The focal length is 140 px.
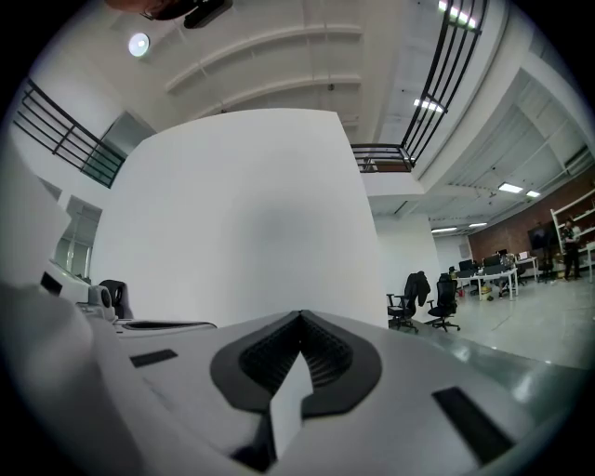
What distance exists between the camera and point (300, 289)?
0.379m

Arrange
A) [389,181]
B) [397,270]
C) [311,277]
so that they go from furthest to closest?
[397,270]
[389,181]
[311,277]

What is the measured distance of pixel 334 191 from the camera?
0.455 metres

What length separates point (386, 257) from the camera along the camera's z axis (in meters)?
2.971

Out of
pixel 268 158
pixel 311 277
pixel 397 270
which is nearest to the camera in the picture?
pixel 311 277

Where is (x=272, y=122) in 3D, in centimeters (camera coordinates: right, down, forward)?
(-14.8, -64.5, 62.7)

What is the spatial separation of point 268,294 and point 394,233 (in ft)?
12.051

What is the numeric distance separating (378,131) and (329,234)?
4.755 m

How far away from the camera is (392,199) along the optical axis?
6.828ft

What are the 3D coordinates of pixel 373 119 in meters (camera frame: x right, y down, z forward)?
(2.121, -3.482, 3.021)

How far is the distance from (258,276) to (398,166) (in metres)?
3.258

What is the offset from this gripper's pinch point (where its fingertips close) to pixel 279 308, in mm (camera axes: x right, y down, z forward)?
(-51, 140, 263)

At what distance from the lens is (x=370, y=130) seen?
11.063 ft

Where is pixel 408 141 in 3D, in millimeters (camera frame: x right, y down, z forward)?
(2393, -2160, 2235)

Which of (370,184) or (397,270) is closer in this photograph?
(370,184)

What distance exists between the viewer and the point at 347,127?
13.098ft

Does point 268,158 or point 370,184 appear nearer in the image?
point 268,158

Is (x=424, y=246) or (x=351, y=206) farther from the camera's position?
(x=424, y=246)

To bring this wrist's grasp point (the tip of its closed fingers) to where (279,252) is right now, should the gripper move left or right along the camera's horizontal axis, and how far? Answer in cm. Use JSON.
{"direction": "left", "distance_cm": 5.4}

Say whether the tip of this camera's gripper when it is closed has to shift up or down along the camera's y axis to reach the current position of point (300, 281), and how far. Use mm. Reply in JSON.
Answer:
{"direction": "down", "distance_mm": 64}

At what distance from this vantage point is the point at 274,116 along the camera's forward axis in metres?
0.648

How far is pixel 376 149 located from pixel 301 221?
3251 mm

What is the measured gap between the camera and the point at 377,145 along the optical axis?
240.2 cm

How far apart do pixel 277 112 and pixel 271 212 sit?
0.715 m

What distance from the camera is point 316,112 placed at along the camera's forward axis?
24.42 inches

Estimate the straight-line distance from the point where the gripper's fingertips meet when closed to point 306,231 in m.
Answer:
0.327

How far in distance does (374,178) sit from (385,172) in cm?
29.5
